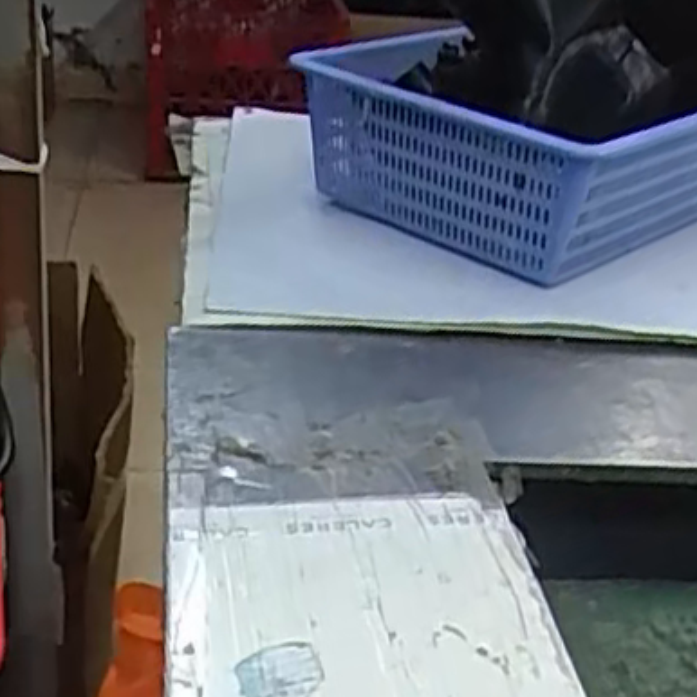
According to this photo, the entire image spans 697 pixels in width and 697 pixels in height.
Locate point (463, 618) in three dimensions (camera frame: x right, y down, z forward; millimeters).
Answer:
(69, 162, 662)

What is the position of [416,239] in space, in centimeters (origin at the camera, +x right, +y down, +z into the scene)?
(6.7, -10.9, 109.9)

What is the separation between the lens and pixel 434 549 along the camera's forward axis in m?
0.719

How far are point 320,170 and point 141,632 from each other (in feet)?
1.687

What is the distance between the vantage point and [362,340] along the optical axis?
0.967m

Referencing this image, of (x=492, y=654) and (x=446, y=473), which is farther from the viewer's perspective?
(x=446, y=473)

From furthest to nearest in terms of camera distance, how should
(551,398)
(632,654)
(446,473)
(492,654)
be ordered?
(551,398) > (446,473) > (632,654) > (492,654)

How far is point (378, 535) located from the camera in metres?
0.729

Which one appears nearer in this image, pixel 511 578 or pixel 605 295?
pixel 511 578

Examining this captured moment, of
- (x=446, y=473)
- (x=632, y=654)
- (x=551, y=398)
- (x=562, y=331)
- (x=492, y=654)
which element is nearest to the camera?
(x=492, y=654)

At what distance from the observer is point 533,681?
0.622m

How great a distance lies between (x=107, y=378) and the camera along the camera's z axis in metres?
1.695

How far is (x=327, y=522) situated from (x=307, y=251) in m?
0.501

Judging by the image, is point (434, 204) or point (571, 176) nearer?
point (571, 176)

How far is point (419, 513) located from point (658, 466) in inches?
8.43

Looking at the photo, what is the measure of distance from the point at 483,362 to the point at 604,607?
0.249 metres

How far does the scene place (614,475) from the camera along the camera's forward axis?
847 millimetres

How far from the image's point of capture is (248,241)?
1.168 m

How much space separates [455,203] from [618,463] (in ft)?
1.039

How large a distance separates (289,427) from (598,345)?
1.037 ft

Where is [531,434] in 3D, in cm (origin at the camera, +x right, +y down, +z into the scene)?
(14.4, 6.8, 87.0)

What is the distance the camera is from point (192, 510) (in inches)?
29.22

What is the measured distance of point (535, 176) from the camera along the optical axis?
3.231 feet
